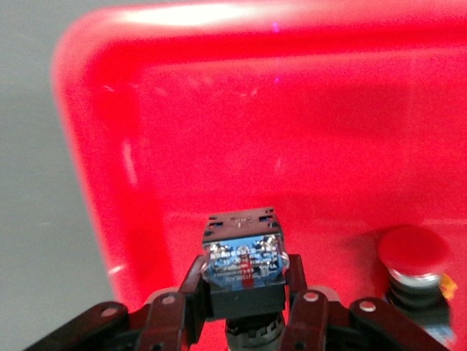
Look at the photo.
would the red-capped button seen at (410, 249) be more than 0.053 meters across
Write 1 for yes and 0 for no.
0
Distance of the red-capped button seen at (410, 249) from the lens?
It's about 18 centimeters away.
